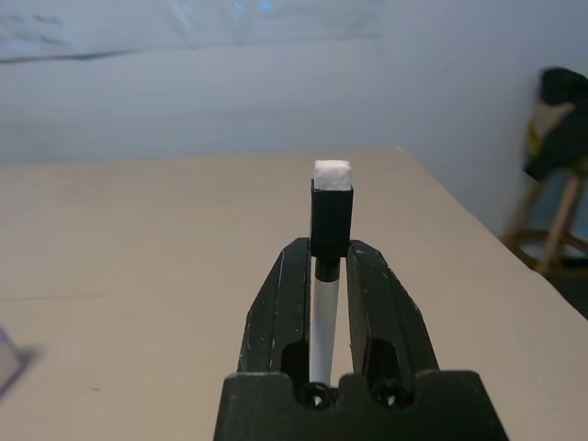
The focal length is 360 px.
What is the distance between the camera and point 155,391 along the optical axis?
336 mm

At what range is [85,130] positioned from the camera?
1.327m

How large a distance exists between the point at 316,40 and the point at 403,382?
1.312 meters

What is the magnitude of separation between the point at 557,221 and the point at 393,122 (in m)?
0.697

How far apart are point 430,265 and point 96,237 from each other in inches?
21.39

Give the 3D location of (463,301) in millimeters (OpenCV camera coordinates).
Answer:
(204, 97, 426)

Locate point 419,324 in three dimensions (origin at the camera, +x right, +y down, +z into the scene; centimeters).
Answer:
(3.0, 2.5, 8.5)

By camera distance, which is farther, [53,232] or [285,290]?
[53,232]

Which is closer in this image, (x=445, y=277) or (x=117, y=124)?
(x=445, y=277)

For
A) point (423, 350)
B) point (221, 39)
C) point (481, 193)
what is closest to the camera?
point (423, 350)

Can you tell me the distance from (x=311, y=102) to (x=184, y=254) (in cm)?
93.1

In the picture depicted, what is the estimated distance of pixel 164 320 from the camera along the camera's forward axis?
424 millimetres

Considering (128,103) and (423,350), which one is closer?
(423,350)

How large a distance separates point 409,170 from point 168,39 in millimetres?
907

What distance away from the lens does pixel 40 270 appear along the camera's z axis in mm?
533

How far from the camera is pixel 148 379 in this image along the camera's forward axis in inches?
13.74

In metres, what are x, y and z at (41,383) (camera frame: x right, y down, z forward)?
(-0.246, 0.161, 0.350)

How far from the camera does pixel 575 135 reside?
108.1 cm

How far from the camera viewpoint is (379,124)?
1362mm

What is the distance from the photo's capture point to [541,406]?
30.4 centimetres

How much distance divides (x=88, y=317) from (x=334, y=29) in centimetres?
114.5

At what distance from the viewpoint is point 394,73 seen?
1.276 meters

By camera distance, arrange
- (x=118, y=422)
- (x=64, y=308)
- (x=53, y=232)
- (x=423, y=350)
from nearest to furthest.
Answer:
(x=423, y=350), (x=118, y=422), (x=64, y=308), (x=53, y=232)
